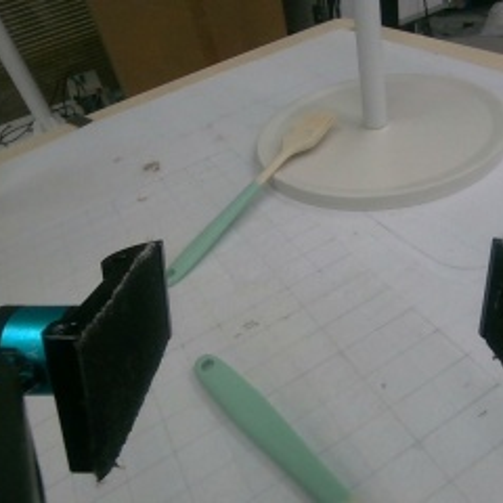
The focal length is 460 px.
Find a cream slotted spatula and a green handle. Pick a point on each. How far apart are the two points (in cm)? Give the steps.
Cream slotted spatula: at (304, 135), depth ≈ 37.3 cm
Green handle: at (237, 397), depth ≈ 22.4 cm
Gap in the image plane ≈ 17.2 cm
Depth gap = 37.3 - 22.4 = 14.9 cm
Straight-line distance = sqrt(gap in the image plane^2 + depth gap^2) = sqrt(17.2^2 + 14.9^2) = 22.8 cm
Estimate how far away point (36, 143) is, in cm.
55.5
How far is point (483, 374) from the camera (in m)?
0.212
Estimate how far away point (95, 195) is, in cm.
42.0
